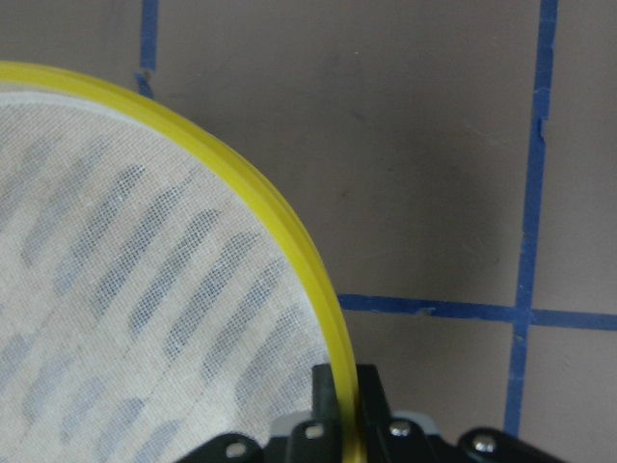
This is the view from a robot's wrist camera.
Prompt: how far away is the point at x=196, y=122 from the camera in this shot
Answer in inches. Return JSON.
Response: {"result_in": 10.8}

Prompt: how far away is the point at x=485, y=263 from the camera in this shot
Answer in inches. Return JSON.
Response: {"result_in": 10.7}

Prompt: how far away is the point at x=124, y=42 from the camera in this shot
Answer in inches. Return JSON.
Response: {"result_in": 10.7}

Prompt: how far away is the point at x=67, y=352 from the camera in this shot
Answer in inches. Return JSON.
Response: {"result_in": 7.2}

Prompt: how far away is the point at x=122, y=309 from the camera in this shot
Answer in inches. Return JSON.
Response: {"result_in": 7.1}

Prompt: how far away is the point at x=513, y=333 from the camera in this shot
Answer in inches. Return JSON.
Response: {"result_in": 10.8}

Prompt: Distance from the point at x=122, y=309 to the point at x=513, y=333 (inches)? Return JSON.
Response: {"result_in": 8.7}

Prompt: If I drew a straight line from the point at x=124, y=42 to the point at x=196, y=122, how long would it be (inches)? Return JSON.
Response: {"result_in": 2.6}

